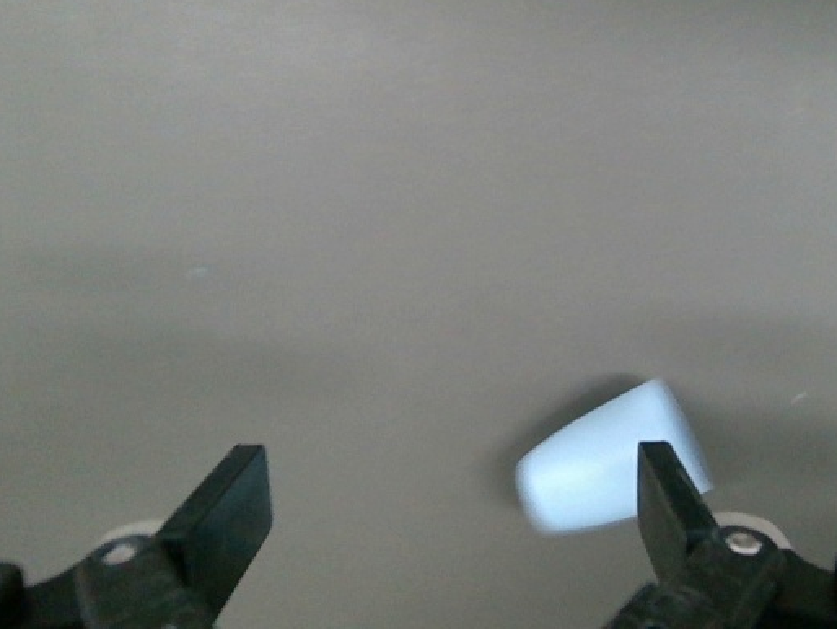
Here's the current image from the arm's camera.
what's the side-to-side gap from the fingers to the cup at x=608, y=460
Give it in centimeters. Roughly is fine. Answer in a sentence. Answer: The side offset from the fingertips to the cup at x=608, y=460 works out to 9 centimeters to the right.
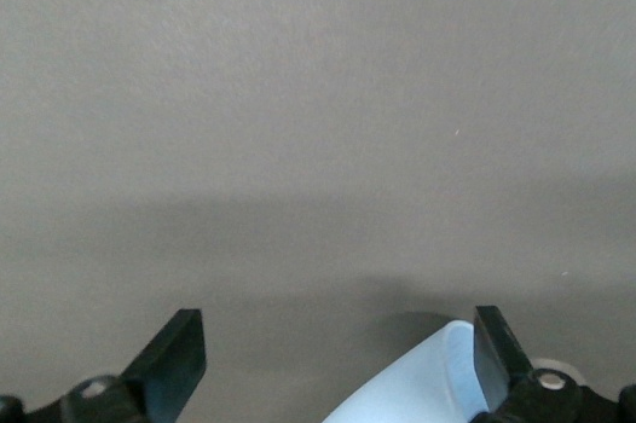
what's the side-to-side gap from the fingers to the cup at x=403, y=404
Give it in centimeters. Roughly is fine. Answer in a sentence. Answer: The side offset from the fingertips to the cup at x=403, y=404 works out to 2 centimeters to the right.
